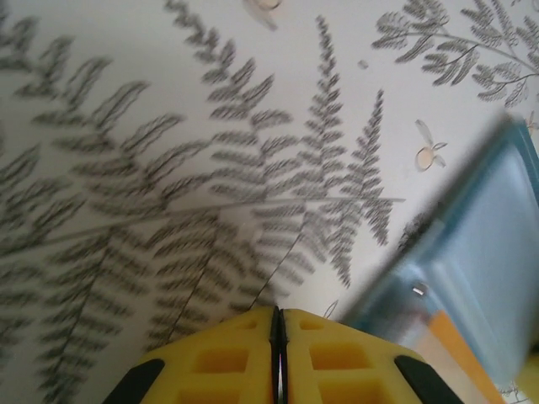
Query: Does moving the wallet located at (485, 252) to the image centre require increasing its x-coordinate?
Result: no
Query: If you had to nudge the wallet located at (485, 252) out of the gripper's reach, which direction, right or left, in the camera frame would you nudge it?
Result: right
